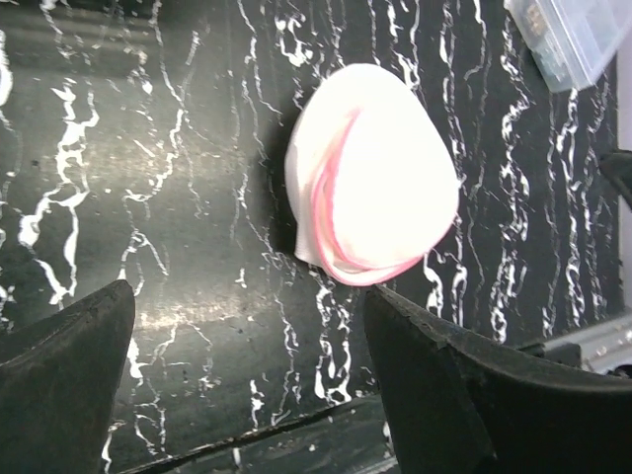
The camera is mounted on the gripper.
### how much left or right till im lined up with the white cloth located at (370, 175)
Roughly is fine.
9 cm to the right

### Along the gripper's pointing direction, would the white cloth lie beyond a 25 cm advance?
no

